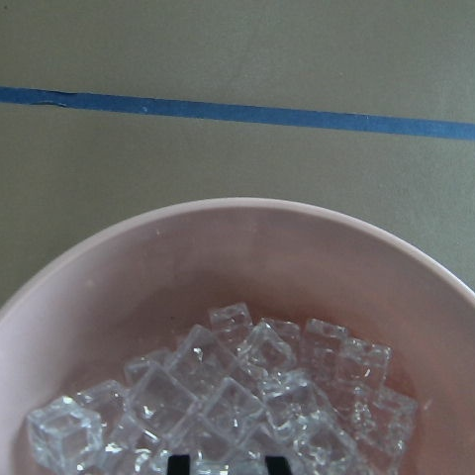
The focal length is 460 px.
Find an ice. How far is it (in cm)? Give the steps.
Location: (65, 430)
Edges: (32, 444), (101, 427)
Size in pixels = √((101 − 32)² + (444 − 427)²) = 71 px
Real size ≈ 2.8 cm
Depth = focal length × real size / size in pixels = 460 × 2.8 / 71 = 18.1 cm
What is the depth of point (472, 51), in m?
0.27
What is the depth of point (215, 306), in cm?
21.4
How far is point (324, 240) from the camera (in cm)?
16.3
